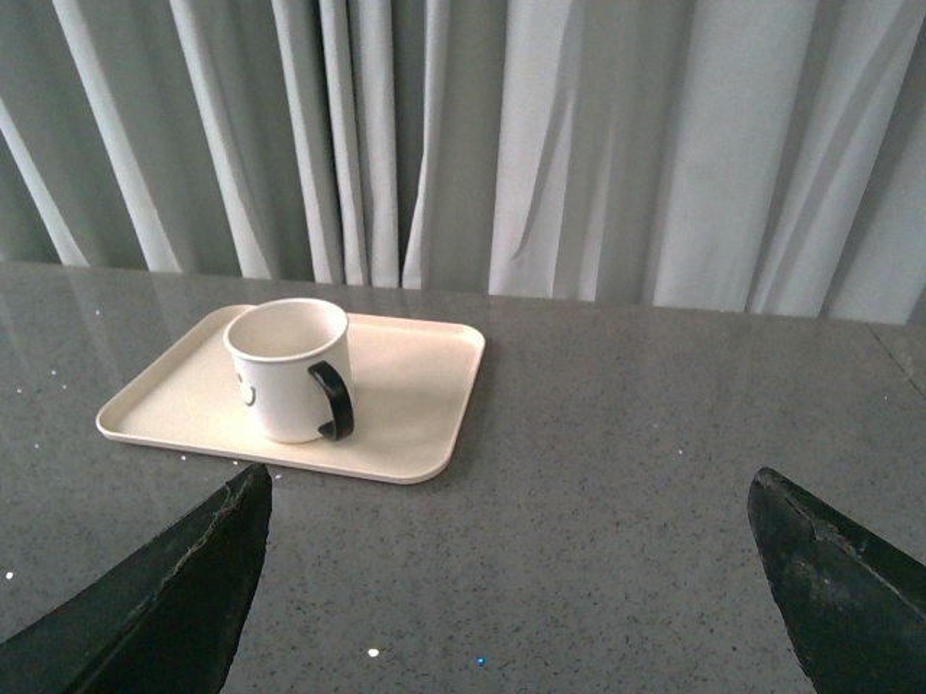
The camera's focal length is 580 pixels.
- Right or left: which way to slide the gripper toward the mug?
- Left
- how far in front of the tool tip is the mug, along the approach
- 28.1 cm
